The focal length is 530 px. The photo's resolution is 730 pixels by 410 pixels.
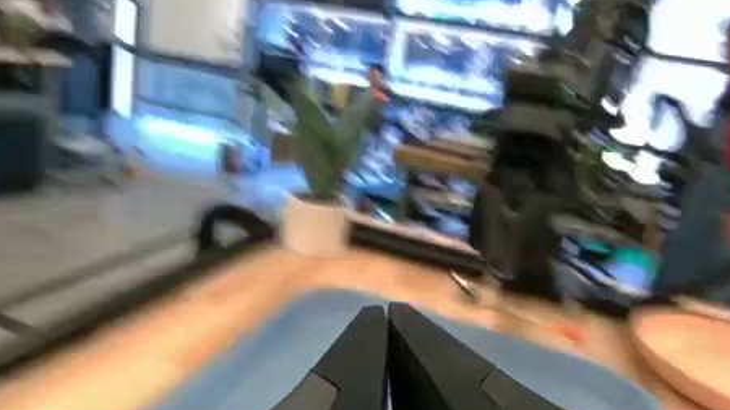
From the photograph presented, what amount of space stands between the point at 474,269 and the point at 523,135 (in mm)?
347

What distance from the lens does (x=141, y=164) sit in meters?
3.809

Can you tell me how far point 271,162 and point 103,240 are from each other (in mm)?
1594

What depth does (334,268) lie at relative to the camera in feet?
2.283

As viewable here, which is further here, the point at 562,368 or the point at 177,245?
the point at 177,245

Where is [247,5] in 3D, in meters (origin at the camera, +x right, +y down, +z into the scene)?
(-0.941, -1.583, 4.224)

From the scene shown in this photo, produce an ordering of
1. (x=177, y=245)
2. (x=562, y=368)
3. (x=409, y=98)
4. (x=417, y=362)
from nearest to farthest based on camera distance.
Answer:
1. (x=417, y=362)
2. (x=562, y=368)
3. (x=177, y=245)
4. (x=409, y=98)

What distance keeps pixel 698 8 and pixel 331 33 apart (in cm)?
247.7

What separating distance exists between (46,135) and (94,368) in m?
3.031

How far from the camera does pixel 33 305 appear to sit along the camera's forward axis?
5.949 feet

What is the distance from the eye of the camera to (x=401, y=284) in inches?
26.91

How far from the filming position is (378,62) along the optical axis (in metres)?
4.138

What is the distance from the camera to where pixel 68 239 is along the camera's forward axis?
7.962 ft

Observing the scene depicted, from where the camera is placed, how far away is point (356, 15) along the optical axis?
411.1 cm

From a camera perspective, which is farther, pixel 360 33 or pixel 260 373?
pixel 360 33

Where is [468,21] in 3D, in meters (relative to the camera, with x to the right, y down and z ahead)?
(0.744, -1.331, 3.957)

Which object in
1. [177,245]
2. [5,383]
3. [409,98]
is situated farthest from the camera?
[409,98]

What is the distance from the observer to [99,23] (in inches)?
155.99

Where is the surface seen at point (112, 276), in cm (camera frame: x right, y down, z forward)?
(-106.9, 30.2, 215.2)

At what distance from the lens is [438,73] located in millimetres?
4071

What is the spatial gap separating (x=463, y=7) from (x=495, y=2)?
0.744ft

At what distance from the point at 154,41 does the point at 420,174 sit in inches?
129.76

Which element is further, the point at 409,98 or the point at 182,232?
the point at 409,98
